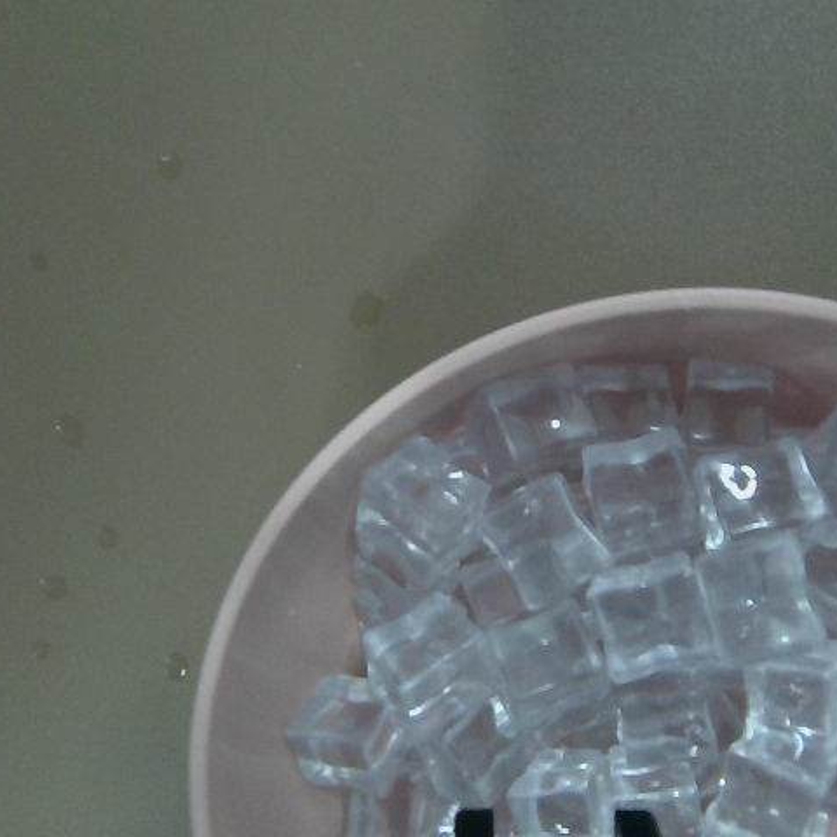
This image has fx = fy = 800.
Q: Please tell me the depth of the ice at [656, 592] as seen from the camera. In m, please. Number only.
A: 0.191
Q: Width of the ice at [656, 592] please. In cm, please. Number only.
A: 2.5
